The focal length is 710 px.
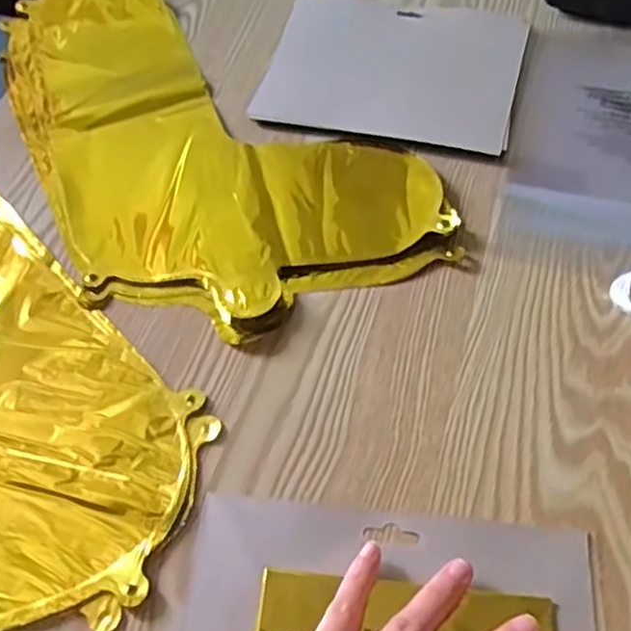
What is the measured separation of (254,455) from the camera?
1.287 ft

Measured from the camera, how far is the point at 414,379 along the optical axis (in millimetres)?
417

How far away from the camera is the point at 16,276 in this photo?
47.3 centimetres

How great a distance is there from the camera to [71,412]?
1.332ft

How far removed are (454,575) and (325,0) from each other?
527 mm

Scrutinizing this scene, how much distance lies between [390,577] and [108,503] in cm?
15.3

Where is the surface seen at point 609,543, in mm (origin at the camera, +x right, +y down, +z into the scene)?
(146, 114, 356)

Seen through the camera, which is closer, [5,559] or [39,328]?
[5,559]

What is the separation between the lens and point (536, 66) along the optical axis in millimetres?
580

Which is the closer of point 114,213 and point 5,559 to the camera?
point 5,559

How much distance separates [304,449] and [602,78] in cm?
40.0

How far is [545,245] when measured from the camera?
47.5 centimetres

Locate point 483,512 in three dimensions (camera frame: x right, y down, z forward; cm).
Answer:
(8.7, 10.2, 36.9)

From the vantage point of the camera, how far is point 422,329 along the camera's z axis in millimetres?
438

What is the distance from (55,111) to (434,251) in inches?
13.12

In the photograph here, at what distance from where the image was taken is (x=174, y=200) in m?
0.51

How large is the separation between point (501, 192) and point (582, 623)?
28.7 centimetres

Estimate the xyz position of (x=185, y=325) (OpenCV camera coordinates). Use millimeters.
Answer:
(-82, 6, 447)

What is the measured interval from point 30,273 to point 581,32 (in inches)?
19.36

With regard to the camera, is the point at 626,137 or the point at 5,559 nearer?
the point at 5,559

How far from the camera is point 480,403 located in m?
0.41

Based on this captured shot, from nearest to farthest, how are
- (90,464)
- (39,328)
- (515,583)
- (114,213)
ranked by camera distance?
(515,583), (90,464), (39,328), (114,213)

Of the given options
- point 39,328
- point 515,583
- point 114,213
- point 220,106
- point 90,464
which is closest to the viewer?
point 515,583
